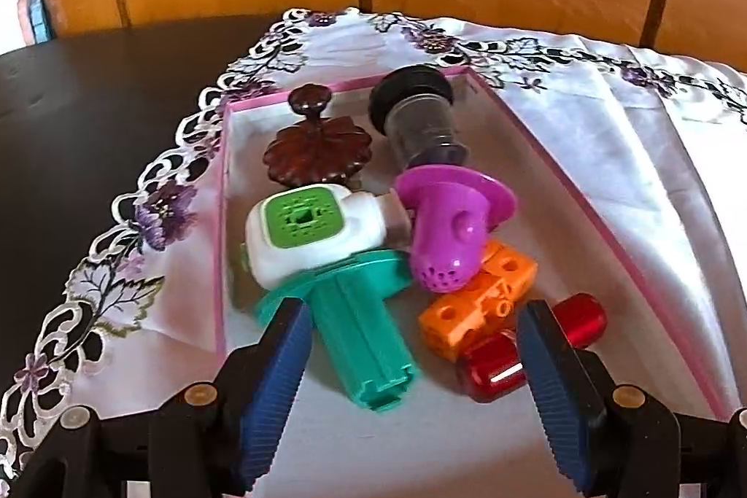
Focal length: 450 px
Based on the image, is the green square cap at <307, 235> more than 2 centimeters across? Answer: yes
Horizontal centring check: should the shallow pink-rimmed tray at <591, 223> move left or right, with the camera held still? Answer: left
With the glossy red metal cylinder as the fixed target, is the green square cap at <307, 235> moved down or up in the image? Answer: down
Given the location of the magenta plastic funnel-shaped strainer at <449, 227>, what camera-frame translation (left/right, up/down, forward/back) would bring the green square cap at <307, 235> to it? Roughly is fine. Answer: 6 centimeters to the right, then 0 centimeters up, then 0 centimeters back
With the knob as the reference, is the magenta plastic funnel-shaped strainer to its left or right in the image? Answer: right
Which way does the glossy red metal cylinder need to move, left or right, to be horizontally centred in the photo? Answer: left
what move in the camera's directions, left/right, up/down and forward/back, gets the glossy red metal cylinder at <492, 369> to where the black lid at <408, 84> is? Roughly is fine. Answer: 3 centimeters to the left, then 13 centimeters up, then 10 centimeters forward
